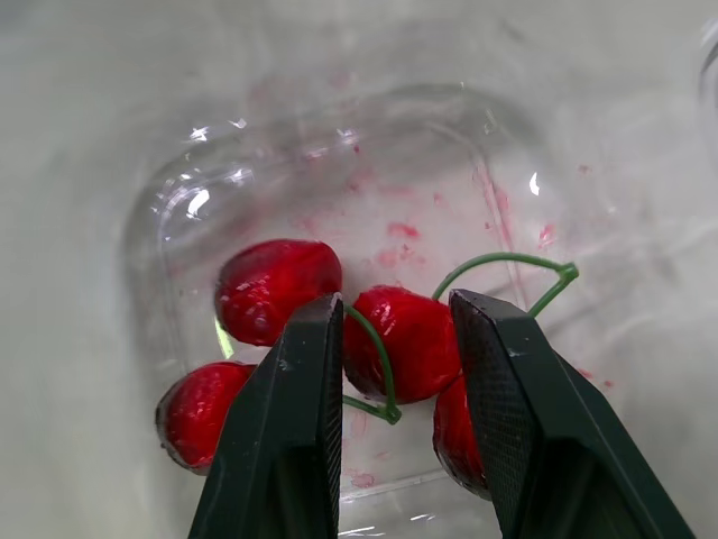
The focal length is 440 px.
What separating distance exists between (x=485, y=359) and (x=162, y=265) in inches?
3.91

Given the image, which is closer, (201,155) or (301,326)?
(301,326)

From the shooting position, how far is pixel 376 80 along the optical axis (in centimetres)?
12.8

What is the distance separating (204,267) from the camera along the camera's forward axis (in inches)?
5.17

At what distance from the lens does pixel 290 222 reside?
0.132 metres

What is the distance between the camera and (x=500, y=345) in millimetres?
71

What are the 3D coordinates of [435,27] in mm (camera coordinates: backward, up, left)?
(-126, 70, -22)

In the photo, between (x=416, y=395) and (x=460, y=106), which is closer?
(x=416, y=395)

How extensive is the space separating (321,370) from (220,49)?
108mm

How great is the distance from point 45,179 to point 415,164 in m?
0.113

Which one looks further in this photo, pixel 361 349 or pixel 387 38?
pixel 387 38

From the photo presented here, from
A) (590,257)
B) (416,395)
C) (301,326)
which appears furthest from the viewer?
(590,257)

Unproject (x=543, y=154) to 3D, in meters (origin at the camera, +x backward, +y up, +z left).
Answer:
(-0.130, 0.035, -0.055)

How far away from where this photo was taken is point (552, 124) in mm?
129

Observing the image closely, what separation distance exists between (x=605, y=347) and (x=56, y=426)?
0.525 feet

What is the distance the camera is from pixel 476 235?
129 millimetres

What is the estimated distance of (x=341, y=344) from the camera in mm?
94

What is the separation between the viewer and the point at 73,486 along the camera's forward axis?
126 mm

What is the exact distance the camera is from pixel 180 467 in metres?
0.123

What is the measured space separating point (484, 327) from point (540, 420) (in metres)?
0.021

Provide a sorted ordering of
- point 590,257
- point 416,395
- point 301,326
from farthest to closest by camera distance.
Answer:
point 590,257, point 416,395, point 301,326

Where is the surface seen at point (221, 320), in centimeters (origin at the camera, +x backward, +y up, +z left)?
(-11.2, -1.3, 3.5)
